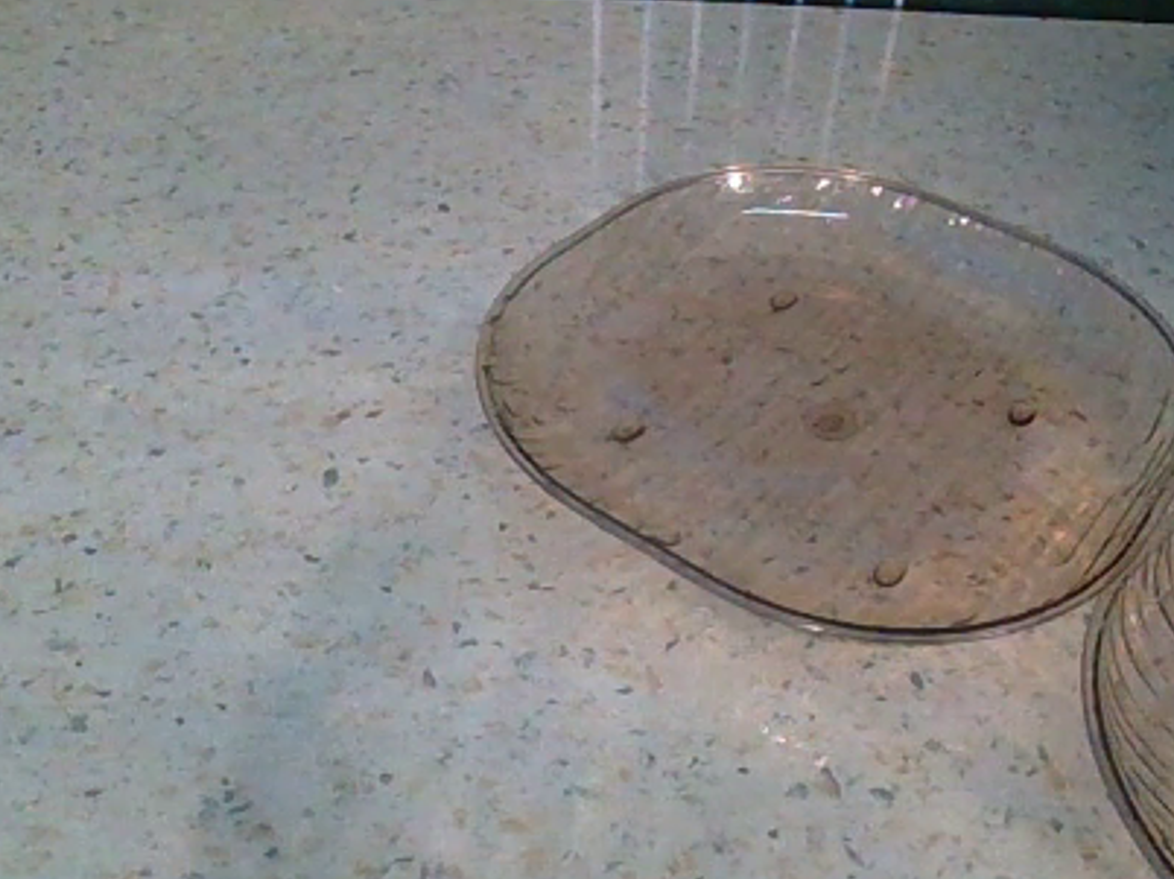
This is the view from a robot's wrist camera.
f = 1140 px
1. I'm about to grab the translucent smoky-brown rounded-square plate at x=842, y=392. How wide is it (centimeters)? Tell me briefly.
About 15.0 cm.
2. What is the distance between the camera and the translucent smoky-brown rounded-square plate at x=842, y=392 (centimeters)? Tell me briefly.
Its depth is about 26.3 cm.
